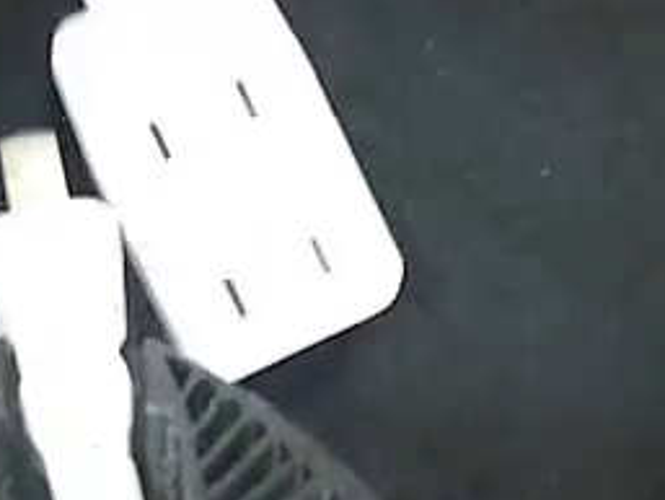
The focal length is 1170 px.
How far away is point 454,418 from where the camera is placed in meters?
0.172

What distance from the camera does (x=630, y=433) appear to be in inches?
7.01

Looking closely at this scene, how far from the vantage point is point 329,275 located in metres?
0.149

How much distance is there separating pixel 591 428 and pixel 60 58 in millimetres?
92

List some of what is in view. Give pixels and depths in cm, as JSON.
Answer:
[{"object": "white outlet block", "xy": [234, 174], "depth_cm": 14.7}, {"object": "small white two-prong plug", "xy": [68, 358], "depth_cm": 12.1}]

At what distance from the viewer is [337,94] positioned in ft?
0.542

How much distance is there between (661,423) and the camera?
0.587ft

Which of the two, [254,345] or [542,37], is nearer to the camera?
[254,345]

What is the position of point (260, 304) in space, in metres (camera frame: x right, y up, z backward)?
(-0.009, -0.007, -0.147)

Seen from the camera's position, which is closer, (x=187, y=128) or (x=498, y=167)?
(x=187, y=128)

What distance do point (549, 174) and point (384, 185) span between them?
0.024m

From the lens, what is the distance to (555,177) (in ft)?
0.567

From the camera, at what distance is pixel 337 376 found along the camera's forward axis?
0.168 meters

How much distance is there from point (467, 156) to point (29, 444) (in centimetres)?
7.8

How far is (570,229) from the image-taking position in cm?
17.4

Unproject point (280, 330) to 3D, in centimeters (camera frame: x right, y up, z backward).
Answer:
(-0.6, -1.0, -14.7)
